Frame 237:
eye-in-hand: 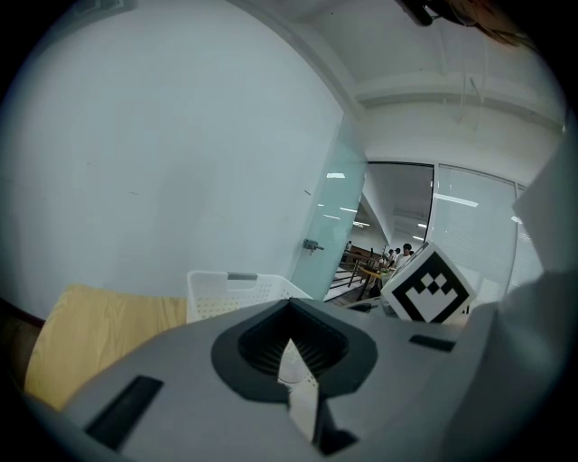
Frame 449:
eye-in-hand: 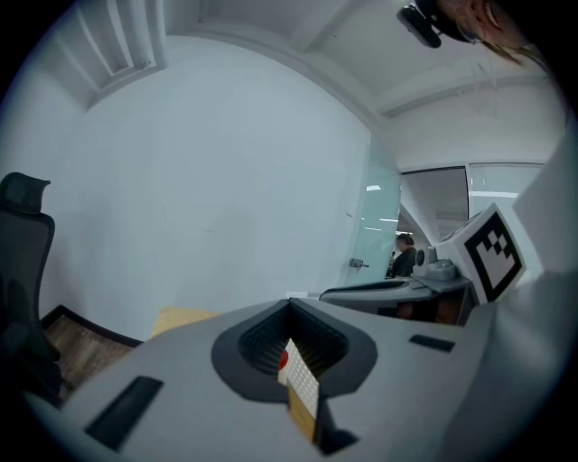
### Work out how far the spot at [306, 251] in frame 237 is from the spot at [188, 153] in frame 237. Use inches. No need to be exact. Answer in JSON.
{"result_in": 41}

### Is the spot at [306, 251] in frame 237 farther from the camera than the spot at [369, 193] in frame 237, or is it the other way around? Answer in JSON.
{"result": "spot at [369, 193] in frame 237"}

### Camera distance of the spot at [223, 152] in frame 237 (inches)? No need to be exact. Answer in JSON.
{"result_in": 24}

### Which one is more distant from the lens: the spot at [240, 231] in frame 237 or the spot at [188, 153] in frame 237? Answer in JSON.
{"result": "spot at [240, 231] in frame 237"}

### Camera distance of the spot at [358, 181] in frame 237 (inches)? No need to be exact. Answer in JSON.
{"result_in": 60}

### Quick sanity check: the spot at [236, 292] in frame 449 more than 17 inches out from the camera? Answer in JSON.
{"result": true}

